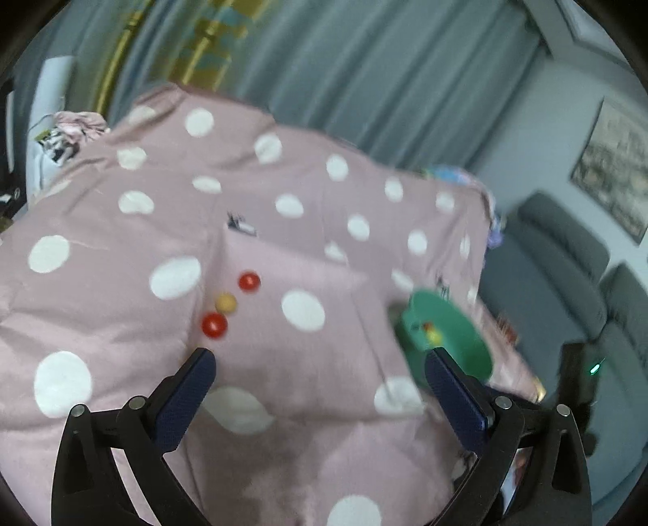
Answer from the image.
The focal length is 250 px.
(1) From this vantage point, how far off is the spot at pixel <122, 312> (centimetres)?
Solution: About 20.0 centimetres.
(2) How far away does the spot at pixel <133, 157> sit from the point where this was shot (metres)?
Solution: About 0.375 metres.
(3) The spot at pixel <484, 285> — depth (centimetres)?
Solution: About 78.6 centimetres.
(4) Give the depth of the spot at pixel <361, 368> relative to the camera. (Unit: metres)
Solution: About 0.318 metres.
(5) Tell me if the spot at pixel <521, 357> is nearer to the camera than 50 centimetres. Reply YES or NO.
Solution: NO.
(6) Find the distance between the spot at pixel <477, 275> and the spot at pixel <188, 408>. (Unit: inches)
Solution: About 36.9 inches.
